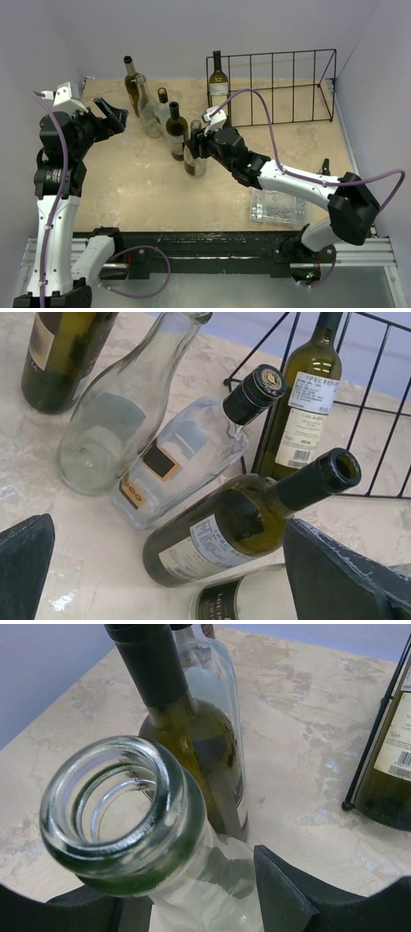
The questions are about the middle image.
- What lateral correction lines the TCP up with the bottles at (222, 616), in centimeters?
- It comes to 4.2cm to the right.
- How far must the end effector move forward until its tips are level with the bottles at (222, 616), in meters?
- 0.076m along the approach axis.
